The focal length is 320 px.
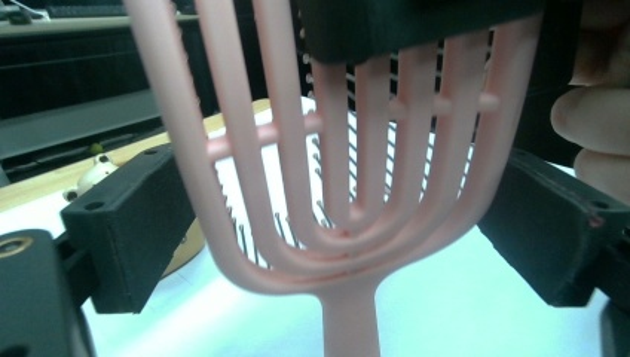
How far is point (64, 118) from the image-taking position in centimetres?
143.4

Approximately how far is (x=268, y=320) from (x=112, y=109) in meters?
1.716

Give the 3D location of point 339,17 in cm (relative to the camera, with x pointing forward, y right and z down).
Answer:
(5.4, 0.4, -2.7)

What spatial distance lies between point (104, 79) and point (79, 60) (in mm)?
124

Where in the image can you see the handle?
(349, 319)

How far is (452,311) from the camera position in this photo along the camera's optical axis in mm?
237

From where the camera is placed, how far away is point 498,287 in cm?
25.7

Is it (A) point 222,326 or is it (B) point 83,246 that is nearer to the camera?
(B) point 83,246

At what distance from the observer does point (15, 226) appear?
30.5 centimetres

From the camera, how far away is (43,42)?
84.9cm

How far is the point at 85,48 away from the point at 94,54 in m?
0.040

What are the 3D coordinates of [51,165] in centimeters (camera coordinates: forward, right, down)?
(173.9, -143.7, -7.2)

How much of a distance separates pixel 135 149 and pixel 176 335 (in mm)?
347

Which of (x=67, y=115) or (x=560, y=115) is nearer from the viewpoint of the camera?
(x=560, y=115)

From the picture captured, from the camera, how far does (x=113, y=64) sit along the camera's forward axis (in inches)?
60.23

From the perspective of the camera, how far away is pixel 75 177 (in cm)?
40.8

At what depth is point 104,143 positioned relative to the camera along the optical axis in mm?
1864

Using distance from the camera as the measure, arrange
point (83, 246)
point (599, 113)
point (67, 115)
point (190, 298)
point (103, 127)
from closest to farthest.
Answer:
point (83, 246), point (599, 113), point (190, 298), point (67, 115), point (103, 127)
